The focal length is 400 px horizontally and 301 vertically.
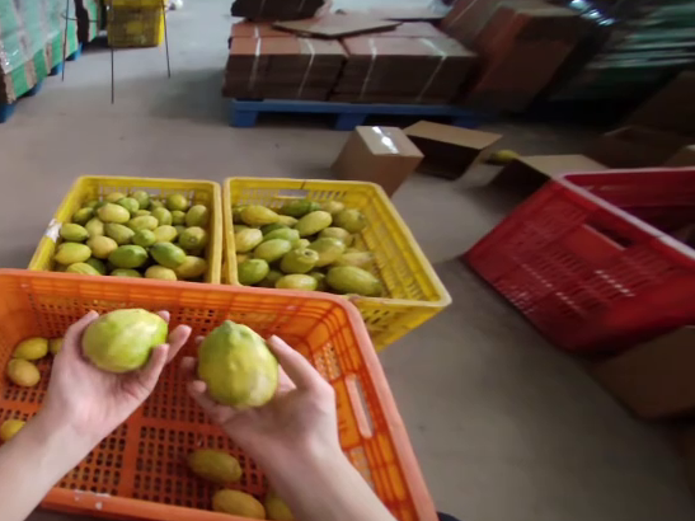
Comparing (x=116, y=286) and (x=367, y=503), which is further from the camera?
(x=116, y=286)

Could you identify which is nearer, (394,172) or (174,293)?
(174,293)

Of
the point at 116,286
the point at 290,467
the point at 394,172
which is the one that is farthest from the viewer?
the point at 394,172

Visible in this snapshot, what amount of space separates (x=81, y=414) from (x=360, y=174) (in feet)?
4.896

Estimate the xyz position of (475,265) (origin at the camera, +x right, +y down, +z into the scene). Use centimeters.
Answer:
(31.1, 2.8, 154.5)

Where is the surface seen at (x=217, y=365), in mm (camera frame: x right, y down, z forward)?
(-75, 98, 285)

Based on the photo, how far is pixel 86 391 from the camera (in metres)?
0.237

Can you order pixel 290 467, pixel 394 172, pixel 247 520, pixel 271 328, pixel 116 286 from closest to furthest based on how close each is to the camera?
pixel 290 467, pixel 247 520, pixel 116 286, pixel 271 328, pixel 394 172

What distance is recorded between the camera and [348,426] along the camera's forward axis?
631 mm

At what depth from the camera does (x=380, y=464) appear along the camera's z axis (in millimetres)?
558

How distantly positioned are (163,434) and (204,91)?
2170mm

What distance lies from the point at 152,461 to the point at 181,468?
0.169 ft

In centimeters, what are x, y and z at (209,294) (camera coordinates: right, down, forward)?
(-18.6, 6.7, 65.9)

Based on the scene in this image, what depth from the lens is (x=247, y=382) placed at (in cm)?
28.0

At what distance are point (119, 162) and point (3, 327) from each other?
1.130 m

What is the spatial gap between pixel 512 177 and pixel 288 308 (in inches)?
57.64

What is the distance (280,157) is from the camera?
5.819ft

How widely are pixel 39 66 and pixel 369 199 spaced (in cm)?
174.6

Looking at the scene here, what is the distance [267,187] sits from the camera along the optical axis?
44.14 inches

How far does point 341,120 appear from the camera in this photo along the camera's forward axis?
2092mm

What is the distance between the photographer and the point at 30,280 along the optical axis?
0.533 m

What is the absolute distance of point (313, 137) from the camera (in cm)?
198.8

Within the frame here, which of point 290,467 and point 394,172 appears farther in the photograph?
point 394,172
